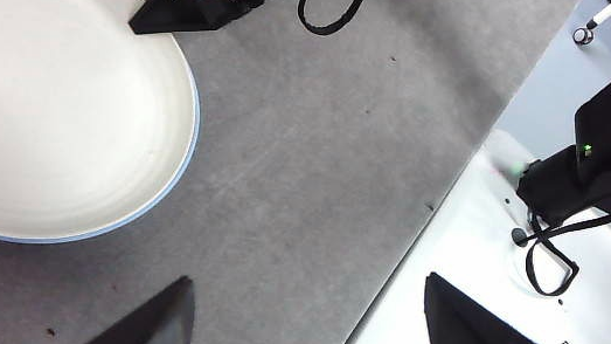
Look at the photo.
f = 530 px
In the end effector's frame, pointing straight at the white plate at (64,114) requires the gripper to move down.
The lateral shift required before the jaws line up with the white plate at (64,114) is 16 cm left.
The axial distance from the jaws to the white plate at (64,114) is 23 cm.
